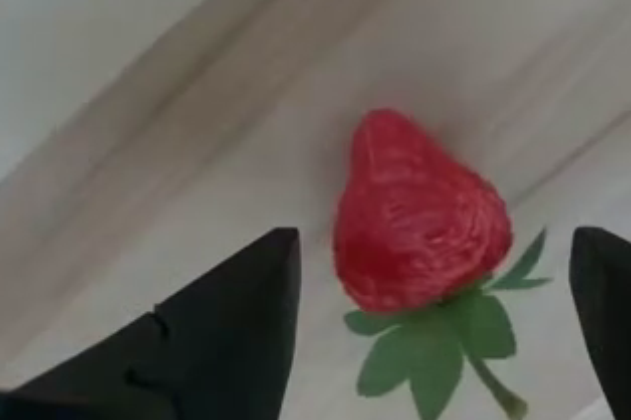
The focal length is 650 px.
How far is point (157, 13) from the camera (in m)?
0.103
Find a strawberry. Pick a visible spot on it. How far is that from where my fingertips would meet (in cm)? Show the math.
Where the fingertips would meet: pixel (443, 262), depth ≈ 11.0 cm
Strawberry: pixel (418, 224), depth ≈ 10.5 cm
Forward = object depth − fingertip depth = 10.5 − 11.0 = -0.5 cm
Right of the fingertips ≈ -0.4 cm
Down from the fingertips ≈ -0.7 cm
Distance = √(forward² + right² + down²) = √((-0.5)² + (-0.4)² + (-0.7)²) = 0.9 cm
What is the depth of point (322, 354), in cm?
14.1
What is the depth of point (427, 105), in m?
0.121
